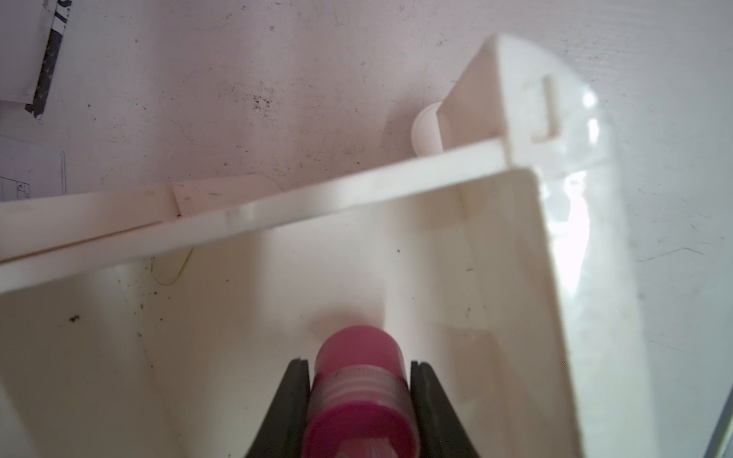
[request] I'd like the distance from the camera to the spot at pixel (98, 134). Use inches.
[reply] 8.6
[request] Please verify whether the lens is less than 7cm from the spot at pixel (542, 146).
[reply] yes
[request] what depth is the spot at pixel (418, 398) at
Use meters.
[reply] 0.081
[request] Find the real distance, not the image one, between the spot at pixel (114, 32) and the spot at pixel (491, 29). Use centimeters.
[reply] 25.1
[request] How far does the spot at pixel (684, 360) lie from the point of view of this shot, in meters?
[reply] 0.189
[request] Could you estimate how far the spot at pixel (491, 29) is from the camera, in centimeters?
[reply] 16.3
